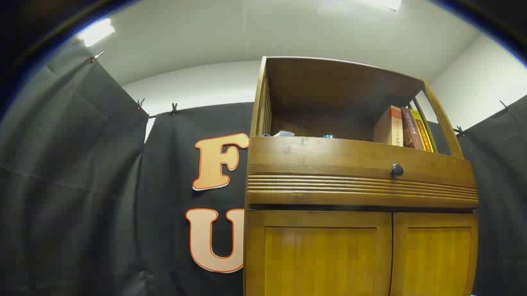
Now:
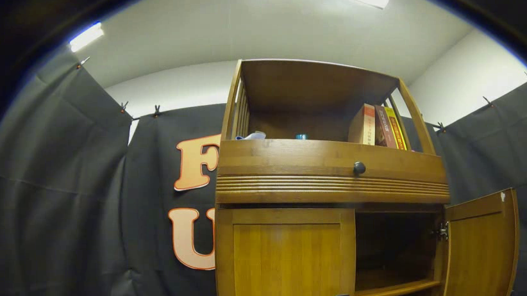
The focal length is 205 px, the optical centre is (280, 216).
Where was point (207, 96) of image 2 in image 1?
[224, 95]
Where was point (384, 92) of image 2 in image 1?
[409, 94]
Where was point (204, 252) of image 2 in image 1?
[223, 255]
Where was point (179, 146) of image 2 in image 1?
[198, 145]
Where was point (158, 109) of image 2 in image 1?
[175, 107]
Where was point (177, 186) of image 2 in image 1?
[195, 185]
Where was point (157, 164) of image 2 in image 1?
[174, 163]
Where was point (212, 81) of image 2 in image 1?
[228, 81]
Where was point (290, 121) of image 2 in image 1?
[313, 121]
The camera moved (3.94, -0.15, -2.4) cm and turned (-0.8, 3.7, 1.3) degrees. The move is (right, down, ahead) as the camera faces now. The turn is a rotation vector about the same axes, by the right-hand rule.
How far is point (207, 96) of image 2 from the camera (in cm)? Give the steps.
Match in image 1: (224, 95)
Lens distortion: too large to triangulate
Depth ≈ 104.7 cm
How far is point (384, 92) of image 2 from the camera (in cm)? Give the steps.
Match in image 1: (409, 94)
Lens distortion: too large to triangulate
Depth ≈ 61.2 cm
